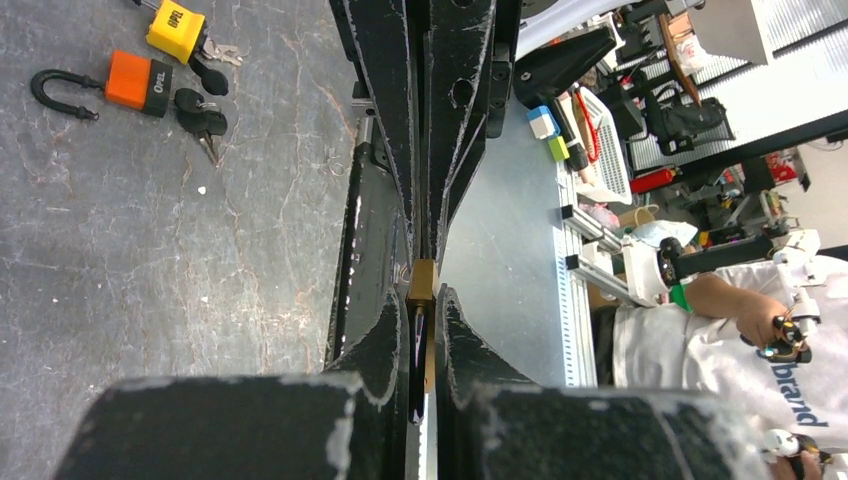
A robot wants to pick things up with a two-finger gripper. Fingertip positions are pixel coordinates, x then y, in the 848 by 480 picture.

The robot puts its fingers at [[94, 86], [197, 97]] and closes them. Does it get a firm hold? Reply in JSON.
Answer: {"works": false, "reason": "blocked"}

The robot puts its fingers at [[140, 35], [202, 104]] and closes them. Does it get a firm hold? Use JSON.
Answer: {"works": false, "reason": "slips"}

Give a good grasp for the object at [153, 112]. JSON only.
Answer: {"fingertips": [[111, 136], [116, 48]]}

